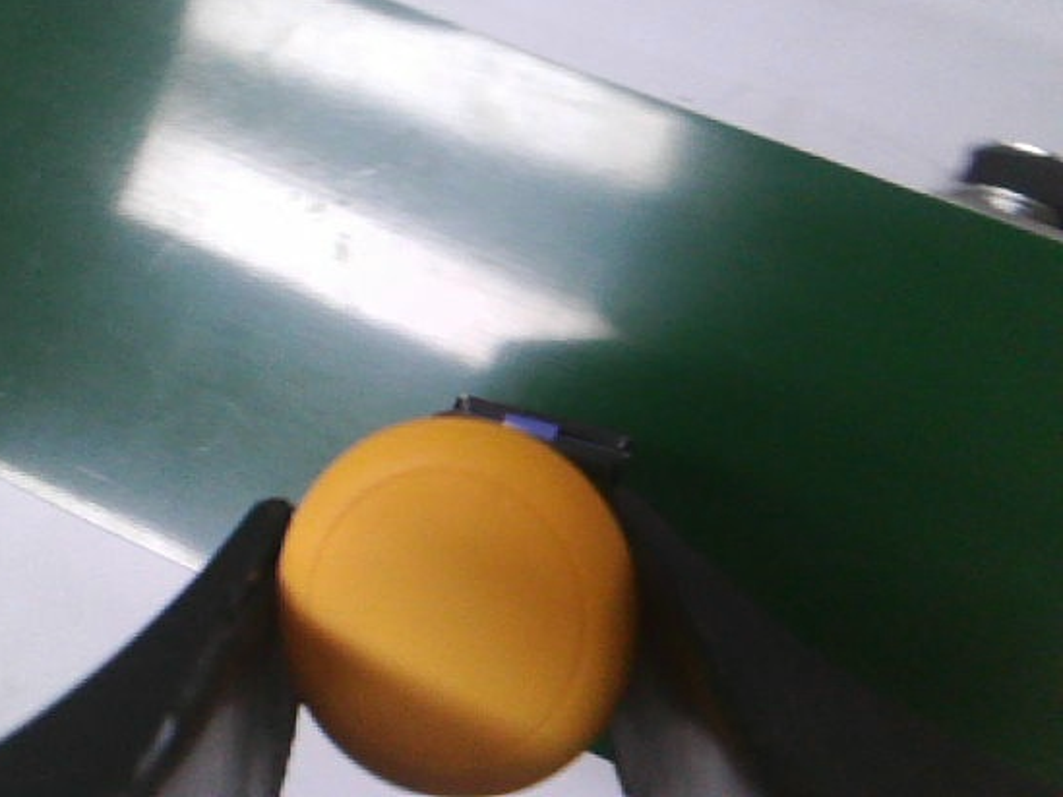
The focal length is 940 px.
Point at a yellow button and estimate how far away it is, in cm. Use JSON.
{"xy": [457, 569], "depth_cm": 9.3}
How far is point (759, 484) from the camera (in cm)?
22.0
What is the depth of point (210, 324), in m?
0.240
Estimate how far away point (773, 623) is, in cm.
8.4
